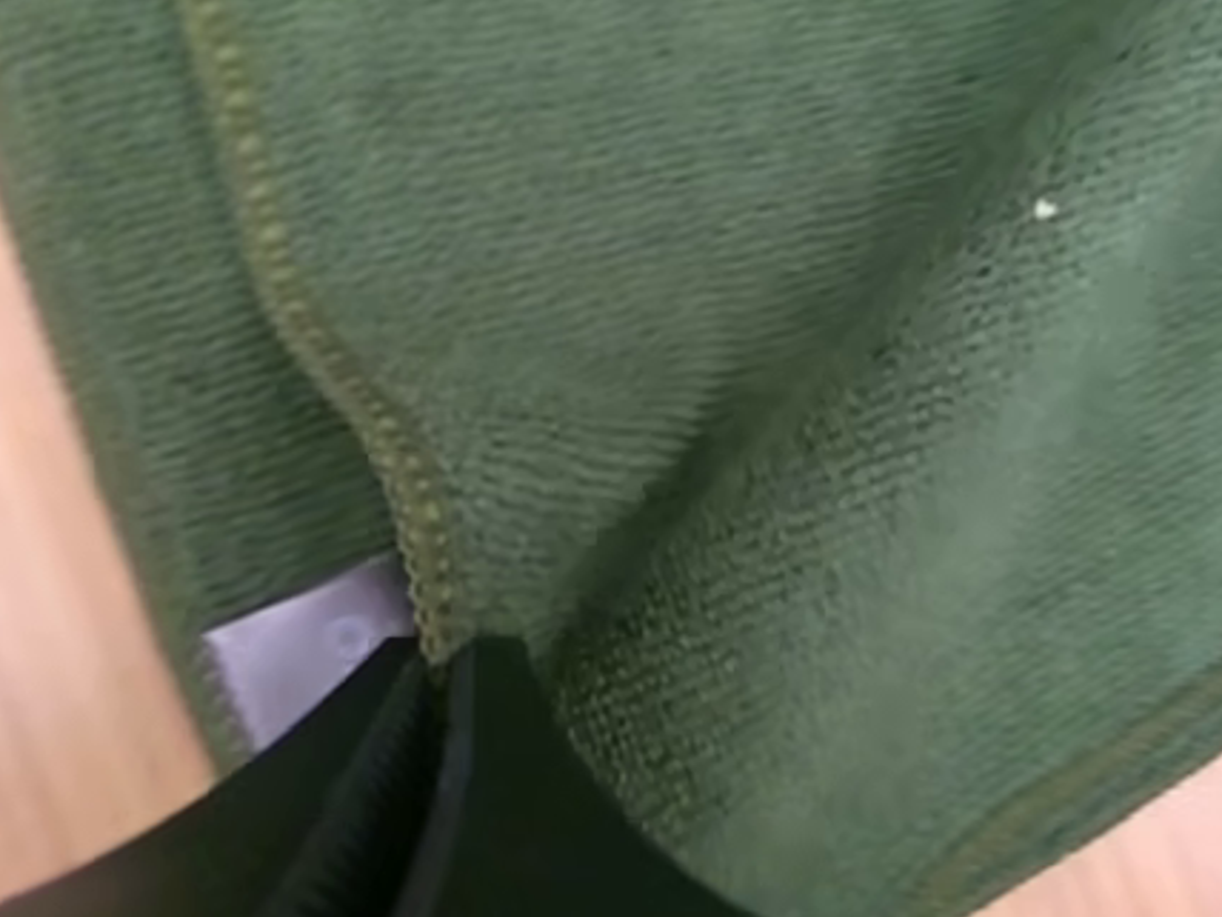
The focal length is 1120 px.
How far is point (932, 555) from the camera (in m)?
0.160
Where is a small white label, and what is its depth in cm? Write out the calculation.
Position in the image: (312, 644)
Endpoints: (224, 696), (410, 602)
Apparent span = √((410 - 224)² + (696 - 602)²) = 208 px
True span ≈ 2.5 cm
Distance from the camera = focal length · true span / apparent span = 1120 · 2.5 / 208 = 13.5 cm
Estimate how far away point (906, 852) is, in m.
0.160
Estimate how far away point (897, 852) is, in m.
0.160
